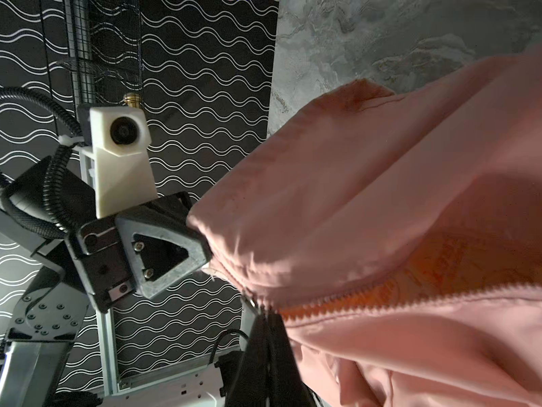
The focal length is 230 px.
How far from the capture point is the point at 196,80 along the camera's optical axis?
21.11 inches

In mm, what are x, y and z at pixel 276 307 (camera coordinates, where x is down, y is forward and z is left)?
(45, 106, -2)

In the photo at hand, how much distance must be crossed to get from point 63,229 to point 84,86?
37.4 centimetres

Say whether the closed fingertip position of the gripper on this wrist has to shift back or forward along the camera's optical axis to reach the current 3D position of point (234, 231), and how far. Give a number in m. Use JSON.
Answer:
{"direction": "forward", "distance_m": 0.042}

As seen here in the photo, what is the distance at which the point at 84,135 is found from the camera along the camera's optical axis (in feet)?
0.580

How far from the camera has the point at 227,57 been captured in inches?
21.66

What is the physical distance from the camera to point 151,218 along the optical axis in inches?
6.45

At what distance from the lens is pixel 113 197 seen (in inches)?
7.21

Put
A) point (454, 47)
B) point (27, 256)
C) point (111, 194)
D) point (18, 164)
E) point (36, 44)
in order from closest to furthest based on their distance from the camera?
point (111, 194) < point (454, 47) < point (36, 44) < point (18, 164) < point (27, 256)

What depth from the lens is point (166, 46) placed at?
0.493 metres

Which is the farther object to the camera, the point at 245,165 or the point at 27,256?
the point at 27,256

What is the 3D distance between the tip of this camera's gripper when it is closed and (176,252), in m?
0.103

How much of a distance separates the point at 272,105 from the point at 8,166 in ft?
1.805

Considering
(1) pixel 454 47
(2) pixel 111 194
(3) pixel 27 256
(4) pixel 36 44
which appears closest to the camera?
(2) pixel 111 194

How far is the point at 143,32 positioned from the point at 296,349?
0.632m

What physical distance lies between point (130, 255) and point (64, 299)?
13.7 centimetres

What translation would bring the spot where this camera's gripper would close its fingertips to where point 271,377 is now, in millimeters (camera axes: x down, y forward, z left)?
(-1, -29, -3)

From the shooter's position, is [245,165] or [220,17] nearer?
[245,165]

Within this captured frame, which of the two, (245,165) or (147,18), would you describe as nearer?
(245,165)

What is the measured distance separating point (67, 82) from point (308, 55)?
0.472m

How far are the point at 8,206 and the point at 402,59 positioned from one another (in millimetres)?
405

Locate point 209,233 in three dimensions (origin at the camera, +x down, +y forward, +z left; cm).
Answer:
(1.8, 14.4, 3.9)

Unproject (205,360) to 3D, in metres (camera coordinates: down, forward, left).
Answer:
(0.482, 0.753, 0.216)

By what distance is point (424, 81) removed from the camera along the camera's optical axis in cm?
22.8

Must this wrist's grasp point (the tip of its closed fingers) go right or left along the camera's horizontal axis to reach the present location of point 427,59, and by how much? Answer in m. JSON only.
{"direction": "right", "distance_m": 0.158}

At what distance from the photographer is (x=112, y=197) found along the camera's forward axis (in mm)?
183

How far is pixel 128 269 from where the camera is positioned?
18.0 centimetres
